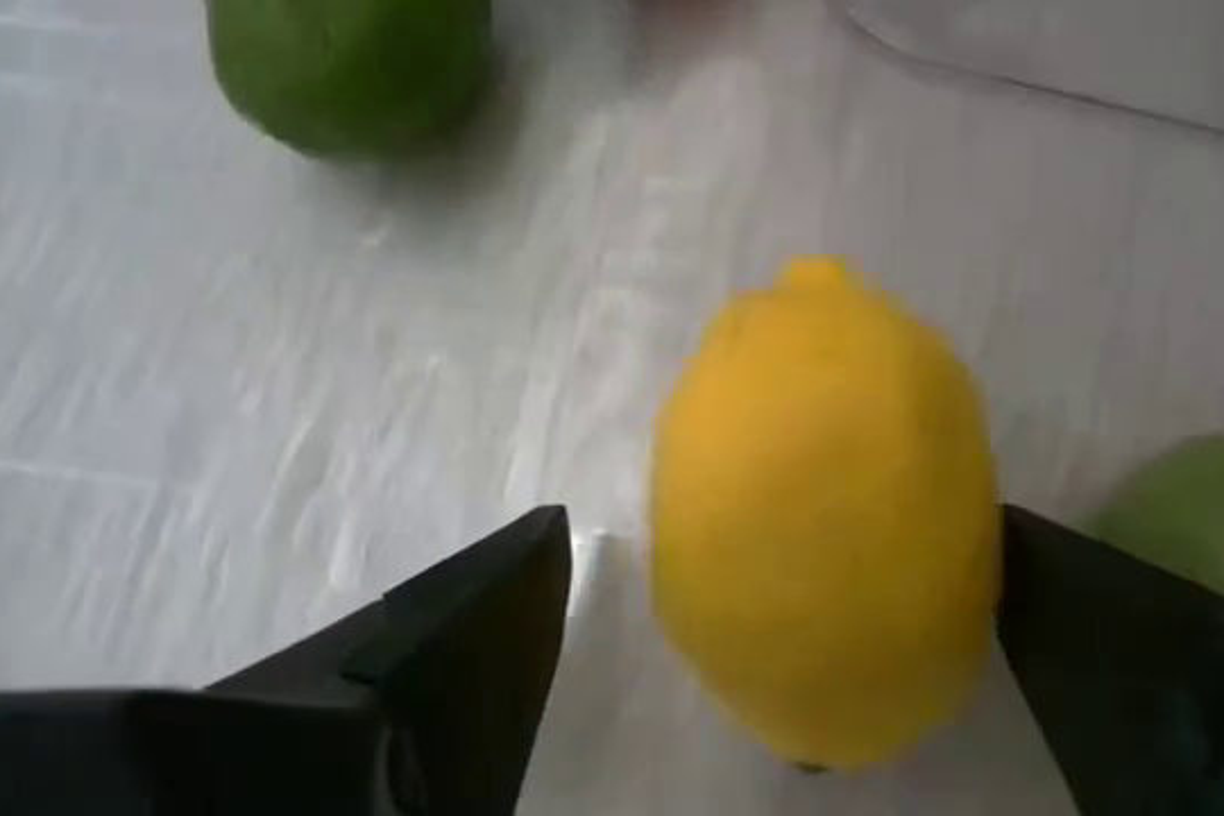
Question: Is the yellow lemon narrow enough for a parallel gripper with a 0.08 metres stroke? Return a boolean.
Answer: true

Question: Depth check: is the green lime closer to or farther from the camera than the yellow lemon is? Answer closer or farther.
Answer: farther

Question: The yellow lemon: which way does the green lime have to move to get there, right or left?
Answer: right

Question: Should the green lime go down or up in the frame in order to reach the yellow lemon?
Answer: down

